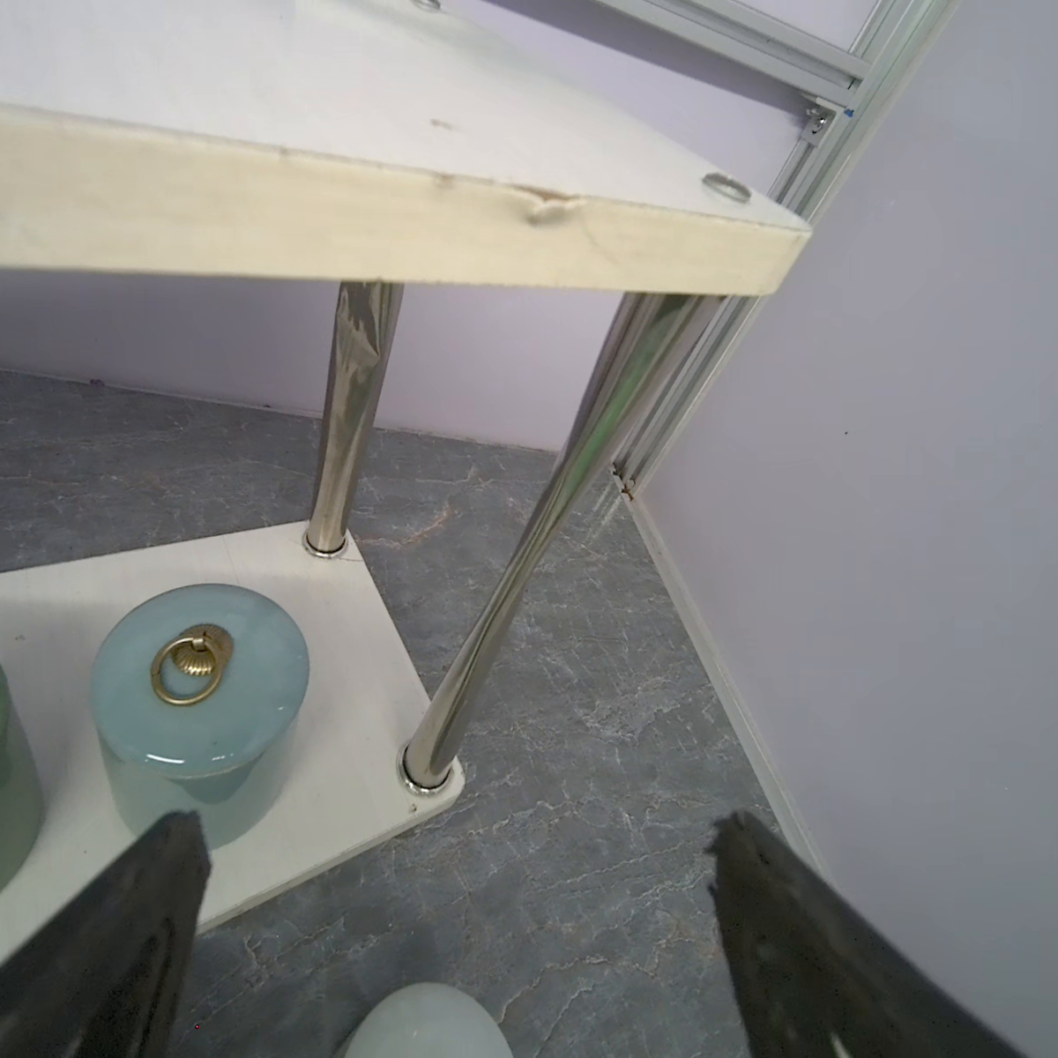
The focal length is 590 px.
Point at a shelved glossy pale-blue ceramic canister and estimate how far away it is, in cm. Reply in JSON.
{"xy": [203, 666], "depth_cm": 22.6}
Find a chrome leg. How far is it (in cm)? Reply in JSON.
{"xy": [661, 321], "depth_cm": 14.8}
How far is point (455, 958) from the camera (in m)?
0.329
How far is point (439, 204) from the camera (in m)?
0.084
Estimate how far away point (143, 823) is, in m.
0.250
